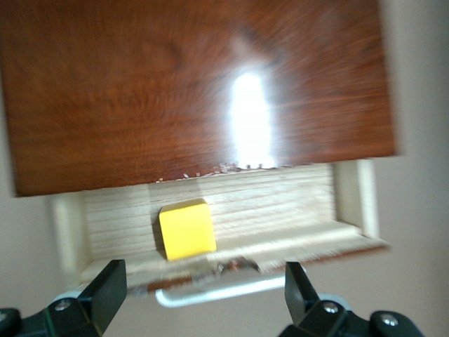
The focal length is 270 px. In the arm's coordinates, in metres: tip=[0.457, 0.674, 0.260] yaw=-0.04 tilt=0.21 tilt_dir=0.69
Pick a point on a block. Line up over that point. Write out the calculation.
Block: pixel (186, 228)
Going straight down, the gripper lands at: (196, 228)
Error right in the image ≈ -0.010 m
Error up in the image ≈ 0.001 m
Image right, in the arm's axes = (cos(yaw), sin(yaw)) = (cos(-0.04), sin(-0.04)) = (0.999, -0.040)
Image up, in the arm's axes = (-sin(yaw), cos(yaw)) = (0.040, 0.999)
Move = error right × image right + error up × image up = -0.010 × (0.999, -0.040) + 0.001 × (0.040, 0.999) = (-0.010, 0.001) m
Target = tip + move = (0.457, 0.674) + (-0.010, 0.001) = (0.447, 0.675) m
Length of the move = √((-0.010)² + 0.001²) = 0.010 m
Already lined up (within 0.02 m)? 0.010 < 0.02, so yes
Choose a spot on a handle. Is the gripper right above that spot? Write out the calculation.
Handle: pixel (217, 291)
Going straight down, the gripper lands at: (196, 228)
Error right in the image ≈ 0.023 m
Error up in the image ≈ -0.069 m
Image right, in the arm's axes = (cos(yaw), sin(yaw)) = (cos(-0.04), sin(-0.04)) = (0.999, -0.040)
Image up, in the arm's axes = (-sin(yaw), cos(yaw)) = (0.040, 0.999)
Move = error right × image right + error up × image up = 0.023 × (0.999, -0.040) + (-0.069) × (0.040, 0.999) = (0.020, -0.070) m
Target = tip + move = (0.457, 0.674) + (0.020, -0.070) = (0.477, 0.604) m
Length of the move = √(0.020² + (-0.070)²) = 0.073 m
Lined up (within 0.02 m)? 0.073 ≥ 0.02, so no
